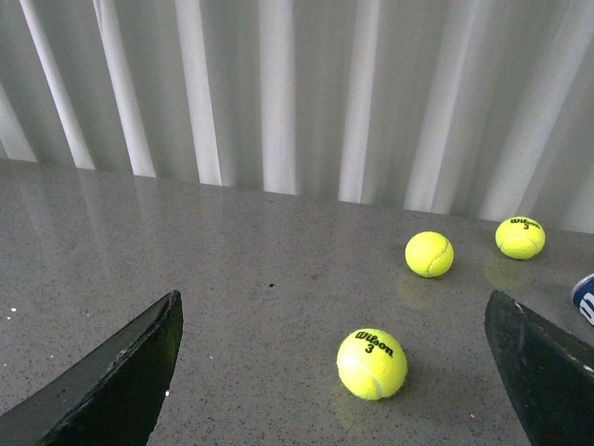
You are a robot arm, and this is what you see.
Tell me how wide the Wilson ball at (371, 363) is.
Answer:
7.0 centimetres
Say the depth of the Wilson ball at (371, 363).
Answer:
35.1 centimetres
